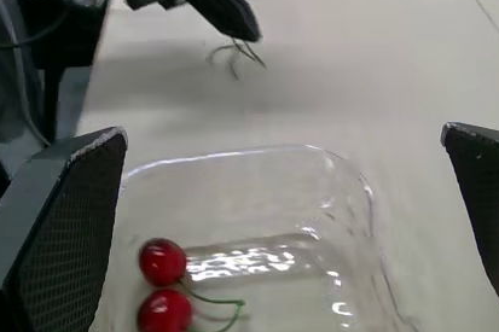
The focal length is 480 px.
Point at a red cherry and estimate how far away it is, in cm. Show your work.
Location: (164, 315)
Endpoints: (140, 307), (185, 329)
Apparent span = √((185 − 140)² + (329 − 307)²) = 50 px
Actual span ≈ 2.8 cm
Distance = focal length × actual span ÷ apparent span = 480 × 2.8 ÷ 50 = 26.9 cm
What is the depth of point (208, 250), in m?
0.307
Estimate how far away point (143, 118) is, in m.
0.395
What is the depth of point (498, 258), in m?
0.081
